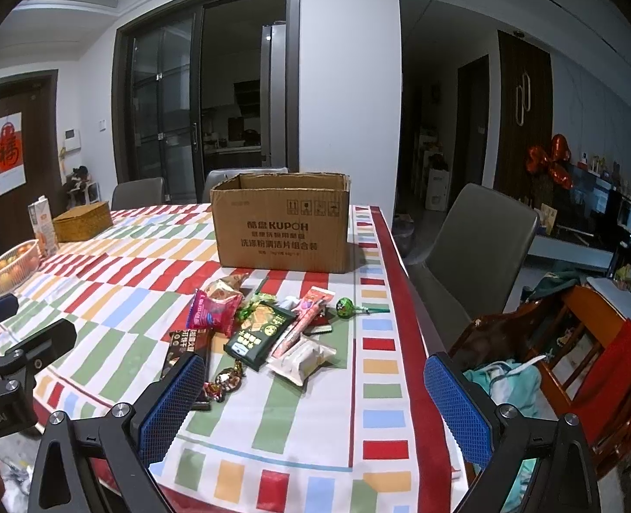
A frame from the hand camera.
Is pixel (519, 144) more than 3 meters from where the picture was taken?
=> no
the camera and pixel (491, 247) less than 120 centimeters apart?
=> yes
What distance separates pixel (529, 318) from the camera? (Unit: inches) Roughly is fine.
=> 16
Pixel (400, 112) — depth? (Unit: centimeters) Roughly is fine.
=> 135
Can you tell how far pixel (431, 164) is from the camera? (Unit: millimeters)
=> 3406
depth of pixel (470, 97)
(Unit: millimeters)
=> 2457
